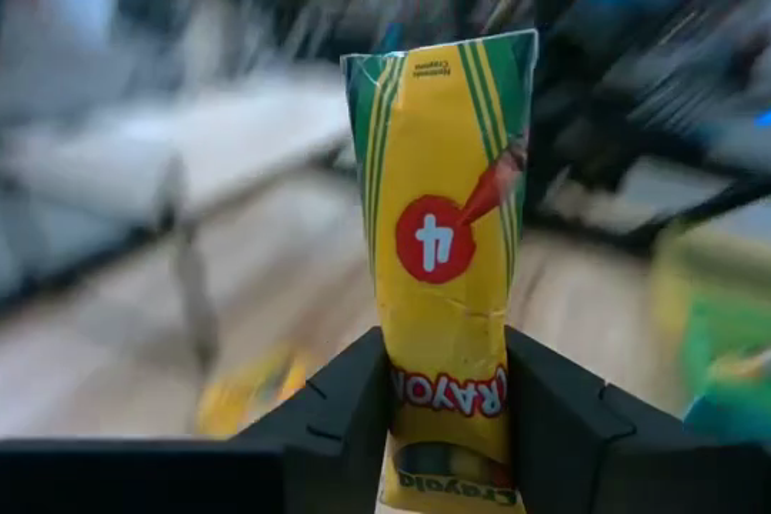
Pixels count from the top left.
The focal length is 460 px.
**Question:** left/right + up/down from the tool axis to the narrow yellow packet at <440, 97>
Use inches.
**Answer:** 0.1 inches left and 2.2 inches up.

**Question:** For this image, determine the depth of the narrow yellow packet at <440, 97>. Use inches.
**Answer:** 3.1 inches.

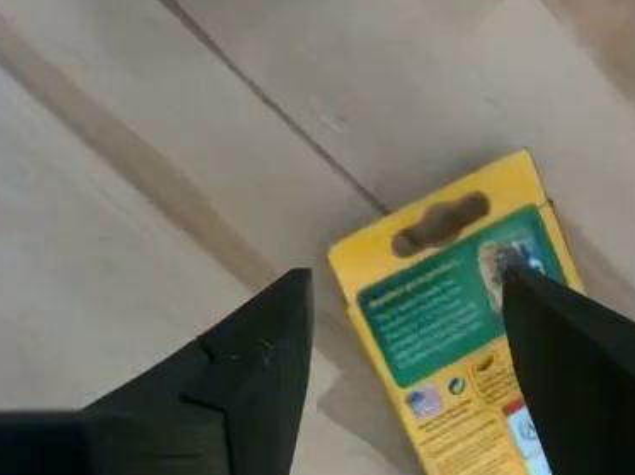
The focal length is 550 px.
**Question:** For this image, determine the depth of the narrow yellow crayon box at <423, 286>. Use inches.
**Answer:** 6.8 inches.

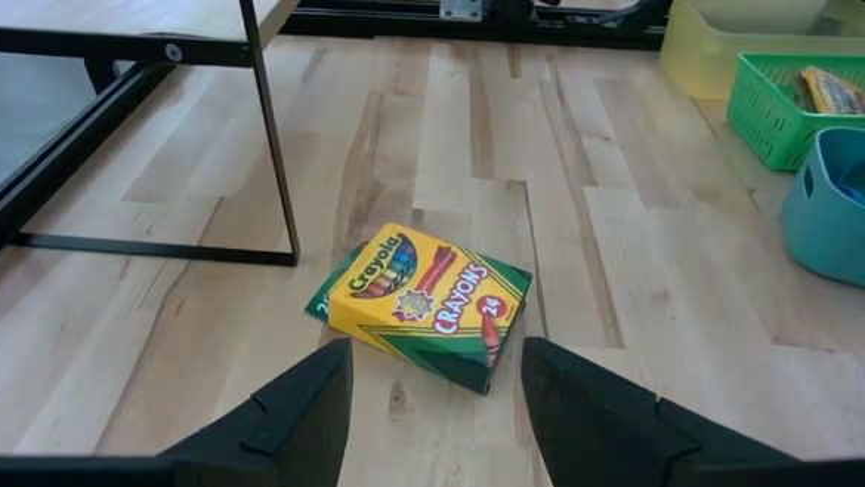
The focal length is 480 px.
**Question:** For this image, determine the depth of the narrow yellow crayon box at <426, 298>. Use inches.
**Answer:** 10.4 inches.

